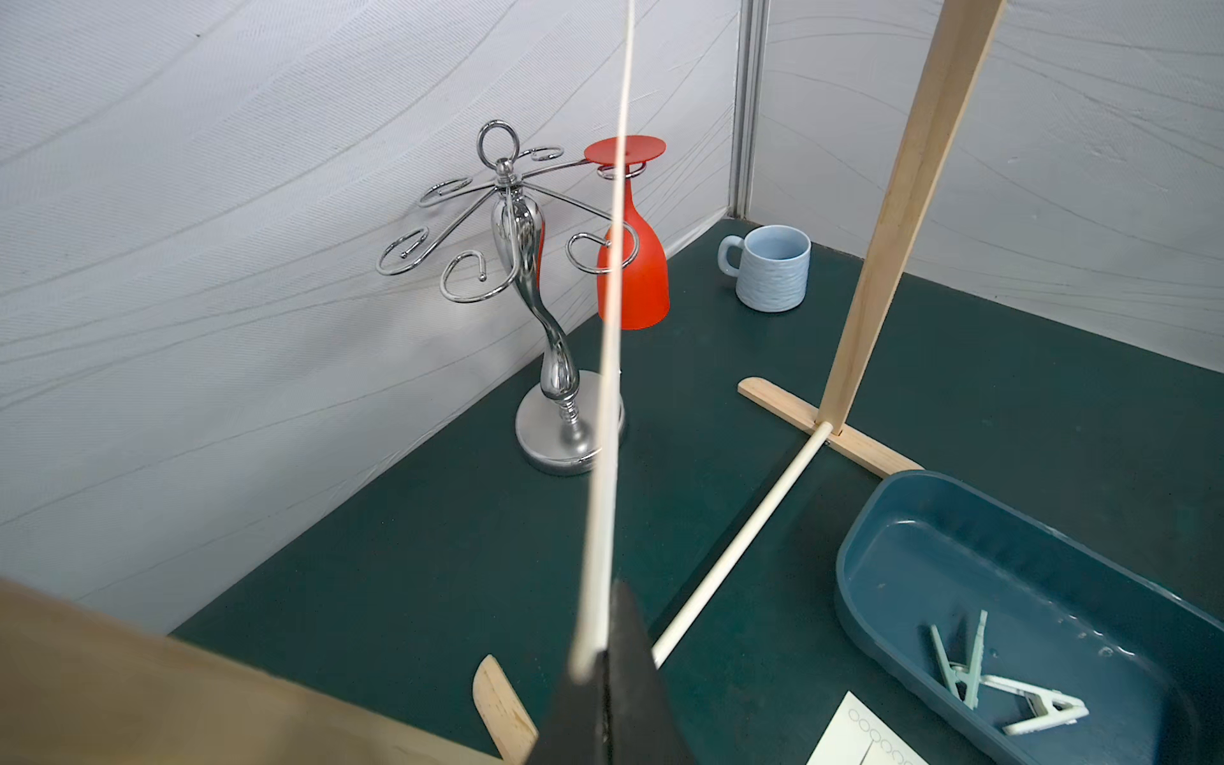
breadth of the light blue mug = 138 mm.
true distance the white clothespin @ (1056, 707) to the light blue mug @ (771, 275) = 477 mm.
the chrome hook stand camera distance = 536 mm.
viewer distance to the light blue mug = 612 mm.
